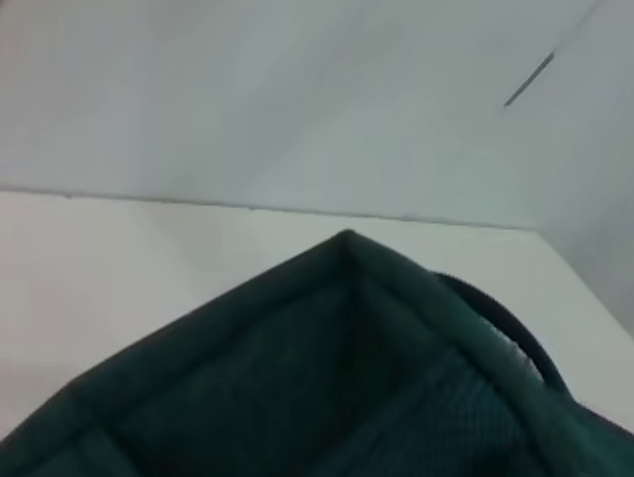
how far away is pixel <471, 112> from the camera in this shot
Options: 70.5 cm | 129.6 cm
70.5 cm
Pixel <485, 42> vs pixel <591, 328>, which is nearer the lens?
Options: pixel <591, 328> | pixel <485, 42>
pixel <485, 42>
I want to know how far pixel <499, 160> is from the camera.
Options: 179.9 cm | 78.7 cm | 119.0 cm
78.7 cm
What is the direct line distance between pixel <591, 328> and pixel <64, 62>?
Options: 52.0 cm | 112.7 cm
52.0 cm
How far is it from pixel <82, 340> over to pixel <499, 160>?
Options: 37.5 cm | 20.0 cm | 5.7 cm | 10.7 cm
37.5 cm
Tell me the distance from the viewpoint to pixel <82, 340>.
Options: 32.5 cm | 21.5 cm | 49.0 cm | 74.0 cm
49.0 cm
